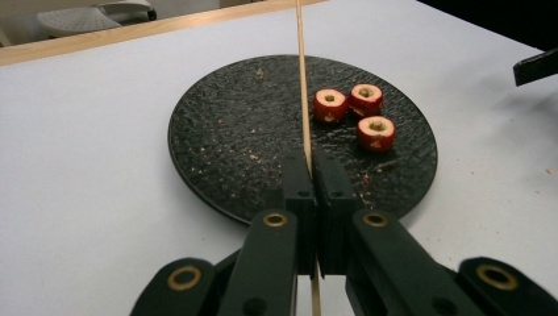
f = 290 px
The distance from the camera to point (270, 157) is 22 cm.
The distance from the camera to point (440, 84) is 32 cm.
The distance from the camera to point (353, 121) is 25 cm.
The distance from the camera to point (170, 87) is 29 cm.
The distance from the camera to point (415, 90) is 31 cm.
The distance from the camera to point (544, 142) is 26 cm.
